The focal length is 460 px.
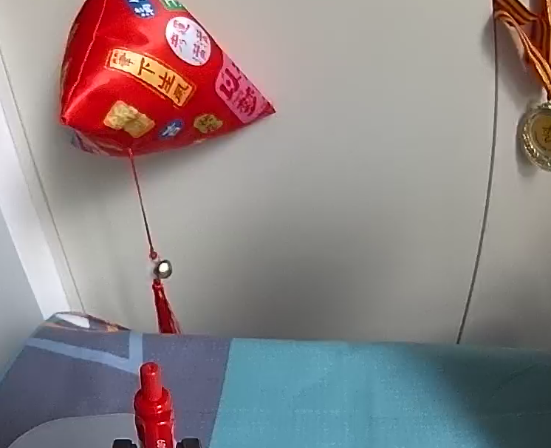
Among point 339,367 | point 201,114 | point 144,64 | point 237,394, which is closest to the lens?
point 237,394

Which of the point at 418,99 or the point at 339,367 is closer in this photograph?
the point at 339,367

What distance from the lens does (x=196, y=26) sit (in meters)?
0.356

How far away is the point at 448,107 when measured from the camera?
42.2 cm

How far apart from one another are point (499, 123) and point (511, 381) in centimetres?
26.2

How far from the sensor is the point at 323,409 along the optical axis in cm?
25.6

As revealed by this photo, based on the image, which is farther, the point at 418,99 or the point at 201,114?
the point at 418,99

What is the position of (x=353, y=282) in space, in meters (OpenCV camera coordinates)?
(0.091, 0.064, 0.525)

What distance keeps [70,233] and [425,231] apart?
16.85 inches

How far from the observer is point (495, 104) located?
0.413 meters

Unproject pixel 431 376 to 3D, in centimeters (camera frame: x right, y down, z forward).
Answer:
(10.7, 9.2, 27.7)

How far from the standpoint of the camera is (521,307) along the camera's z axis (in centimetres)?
50.7

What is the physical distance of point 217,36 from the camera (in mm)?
415

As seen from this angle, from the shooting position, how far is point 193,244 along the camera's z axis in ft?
1.730

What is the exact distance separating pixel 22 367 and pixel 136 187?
0.859ft

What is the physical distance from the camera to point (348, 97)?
1.417 feet

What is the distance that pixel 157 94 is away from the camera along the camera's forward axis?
328 millimetres

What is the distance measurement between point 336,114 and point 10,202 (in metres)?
0.379

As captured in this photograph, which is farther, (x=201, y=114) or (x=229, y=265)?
(x=229, y=265)

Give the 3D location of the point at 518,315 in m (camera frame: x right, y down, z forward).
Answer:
(0.313, 0.091, 0.512)

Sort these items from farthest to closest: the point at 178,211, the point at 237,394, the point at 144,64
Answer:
the point at 178,211 > the point at 144,64 > the point at 237,394

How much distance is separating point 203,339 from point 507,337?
422 mm

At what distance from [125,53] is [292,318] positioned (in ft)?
1.221
